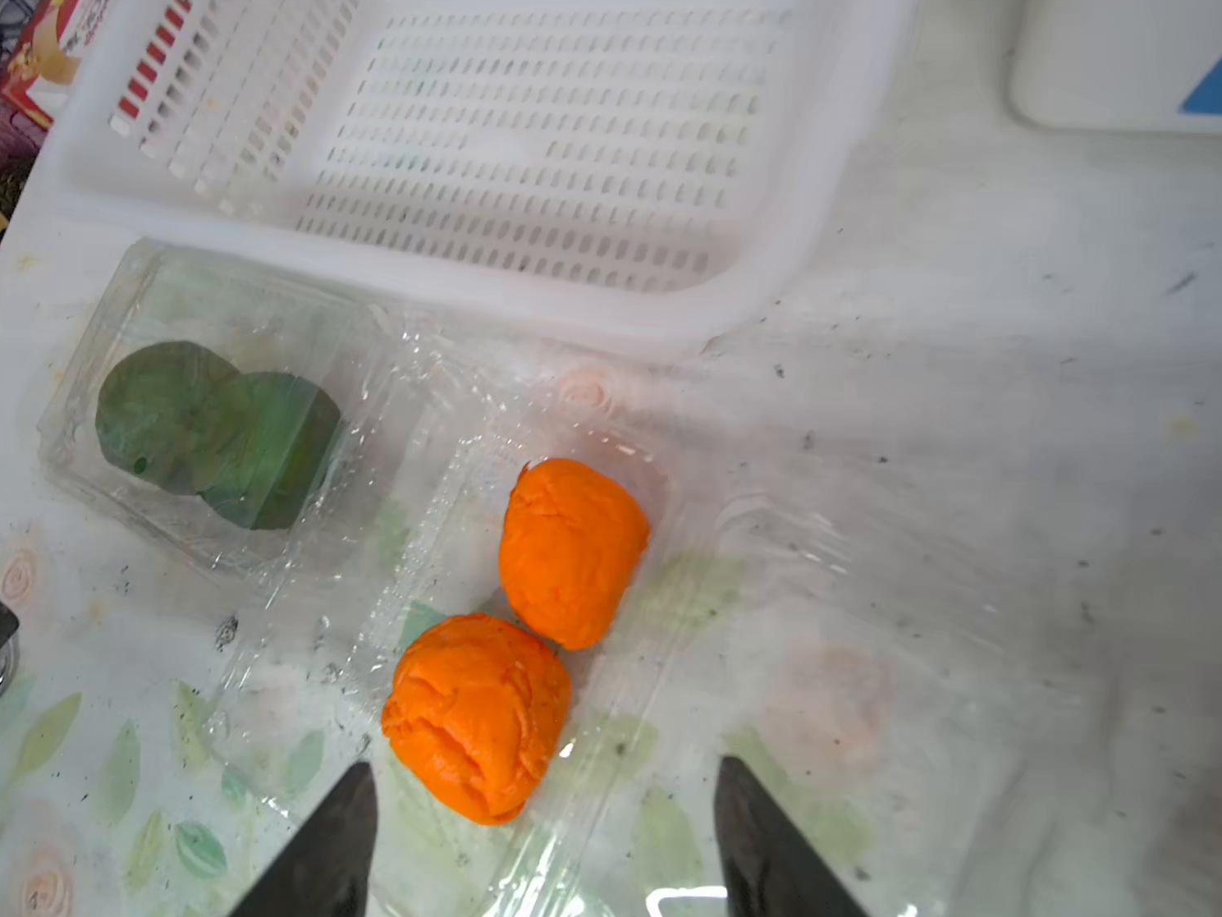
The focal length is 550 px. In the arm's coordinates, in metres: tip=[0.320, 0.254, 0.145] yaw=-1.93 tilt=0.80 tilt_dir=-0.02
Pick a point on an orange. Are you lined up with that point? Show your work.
Orange: pixel (482, 685)
Going straight down, the gripper lands at: (657, 702)
Offset right in the picture ≈ -0.052 m
Offset up in the picture ≈ 0.007 m
Picture right, in the arm's axes = (cos(yaw), sin(yaw)) = (cos(-1.93), sin(-1.93)) = (-0.352, -0.936)
Picture up, in the arm's axes = (-sin(yaw), cos(yaw)) = (0.936, -0.352)
Move = offset right × picture right + offset up × picture up = -0.052 × (-0.352, -0.936) + 0.007 × (0.936, -0.352) = (0.025, 0.046) m
New position = tip + move = (0.320, 0.254) + (0.025, 0.046) = (0.345, 0.300) m
Distance to move = √(0.025² + 0.046²) = 0.052 m
Lined up (within 0.02 m)? 0.052 ≥ 0.02, so no
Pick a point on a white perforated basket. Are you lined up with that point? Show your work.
White perforated basket: pixel (547, 141)
Going straight down, the gripper lands at: (657, 702)
Offset right in the picture ≈ -0.045 m
Offset up in the picture ≈ 0.264 m
Picture right, in the arm's axes = (cos(yaw), sin(yaw)) = (cos(-1.93), sin(-1.93)) = (-0.352, -0.936)
Picture up, in the arm's axes = (-sin(yaw), cos(yaw)) = (0.936, -0.352)
Move = offset right × picture right + offset up × picture up = -0.045 × (-0.352, -0.936) + 0.264 × (0.936, -0.352) = (0.263, -0.051) m
New position = tip + move = (0.320, 0.254) + (0.263, -0.051) = (0.583, 0.203) m
Distance to move = √(0.263² + (-0.051)²) = 0.268 m
Lined up (within 0.02 m)? 0.268 ≥ 0.02, so no
